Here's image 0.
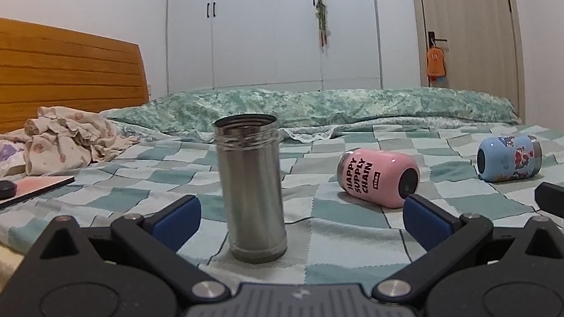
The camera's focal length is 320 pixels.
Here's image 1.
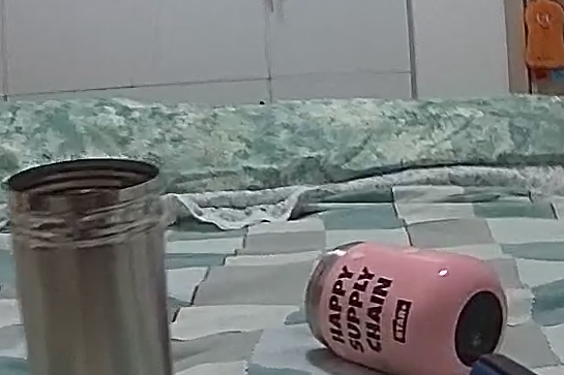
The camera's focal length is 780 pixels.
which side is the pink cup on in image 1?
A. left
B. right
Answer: B
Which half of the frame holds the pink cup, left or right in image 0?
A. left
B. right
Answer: B
